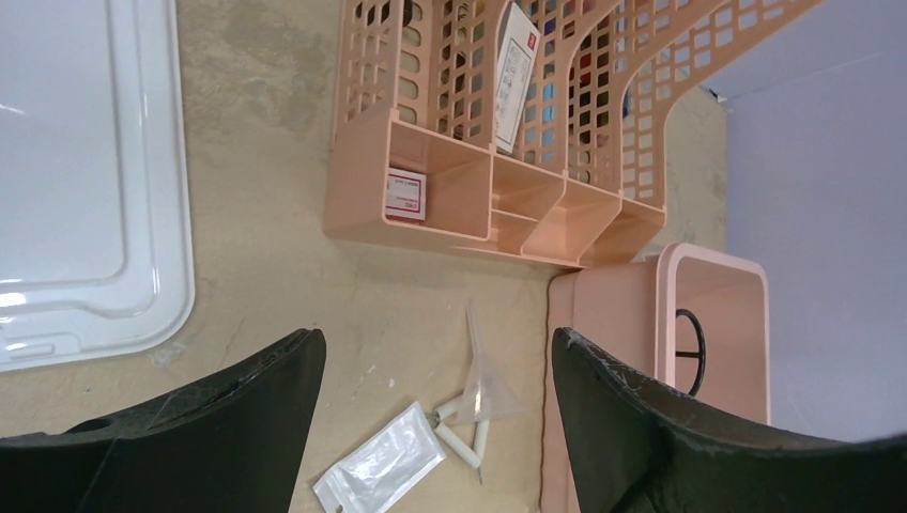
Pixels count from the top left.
In the camera image, which side of the hand is the white lid seen at <95, 243> on: right or left? left
Relative to the organizer seen at <596, 102>, is the gripper positioned on the left or the right in this image? left
Based on this photo, does the pink bin seen at <615, 301> appear left of the end effector? Yes or no? no
To be placed on the white lid seen at <95, 243>, does the organizer seen at <596, 102> have to go down or up in the frame? down
Would carrying the white lid seen at <95, 243> to the pink bin seen at <615, 301> move it farther from the camera or closer to the camera? farther
Destination is the white lid seen at <95, 243>. Moving the organizer seen at <596, 102> there: closer to the camera or farther from the camera? closer
